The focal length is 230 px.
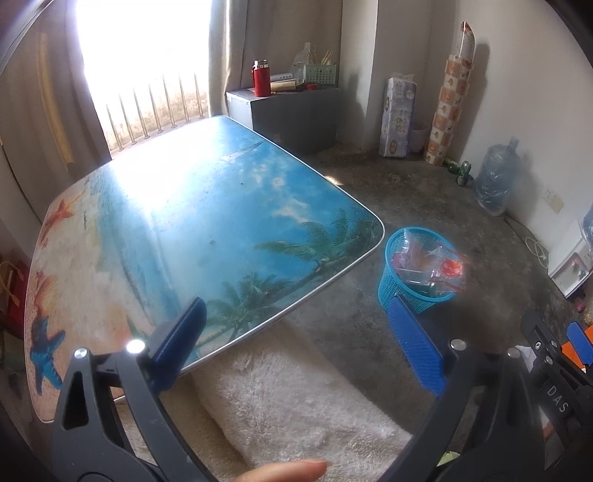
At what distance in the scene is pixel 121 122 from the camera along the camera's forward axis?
4.719 ft

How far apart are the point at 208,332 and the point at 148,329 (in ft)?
0.228

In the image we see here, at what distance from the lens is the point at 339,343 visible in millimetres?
618

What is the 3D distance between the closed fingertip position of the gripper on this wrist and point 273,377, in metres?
0.103

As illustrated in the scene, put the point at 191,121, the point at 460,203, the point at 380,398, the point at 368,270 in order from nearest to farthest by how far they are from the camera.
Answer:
the point at 380,398 < the point at 368,270 < the point at 460,203 < the point at 191,121

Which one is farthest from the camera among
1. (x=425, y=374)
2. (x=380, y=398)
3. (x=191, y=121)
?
(x=191, y=121)

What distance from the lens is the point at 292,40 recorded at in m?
0.953

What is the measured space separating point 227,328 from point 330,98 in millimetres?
1268

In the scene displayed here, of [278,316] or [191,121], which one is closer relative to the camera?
[278,316]

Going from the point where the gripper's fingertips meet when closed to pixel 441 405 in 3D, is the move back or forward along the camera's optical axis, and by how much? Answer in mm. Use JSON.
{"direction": "back", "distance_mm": 91}

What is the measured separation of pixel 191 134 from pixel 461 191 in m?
1.440

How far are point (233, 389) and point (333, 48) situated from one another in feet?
5.192

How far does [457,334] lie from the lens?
598 mm

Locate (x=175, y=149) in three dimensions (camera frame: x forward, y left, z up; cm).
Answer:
(42.7, 27.3, 19.2)

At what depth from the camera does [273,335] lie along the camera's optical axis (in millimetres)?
205

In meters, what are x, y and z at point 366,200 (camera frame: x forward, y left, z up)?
(1.042, -0.323, 0.171)

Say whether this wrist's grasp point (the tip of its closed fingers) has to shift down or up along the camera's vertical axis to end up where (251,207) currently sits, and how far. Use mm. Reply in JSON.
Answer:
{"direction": "up", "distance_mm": 73}

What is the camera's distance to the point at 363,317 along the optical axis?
2.196ft

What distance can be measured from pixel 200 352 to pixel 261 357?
5.6cm

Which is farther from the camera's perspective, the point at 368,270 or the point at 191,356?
the point at 368,270

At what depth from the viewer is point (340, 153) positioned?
4.386 feet

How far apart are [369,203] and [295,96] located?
0.644 m

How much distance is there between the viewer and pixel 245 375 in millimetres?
171

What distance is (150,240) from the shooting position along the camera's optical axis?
256 mm

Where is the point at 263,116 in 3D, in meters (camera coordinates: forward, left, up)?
(0.973, 0.165, 0.573)

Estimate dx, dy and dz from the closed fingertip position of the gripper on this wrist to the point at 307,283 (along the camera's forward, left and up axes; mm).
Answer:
(95, -10, -12)

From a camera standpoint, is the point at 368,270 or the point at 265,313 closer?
the point at 265,313
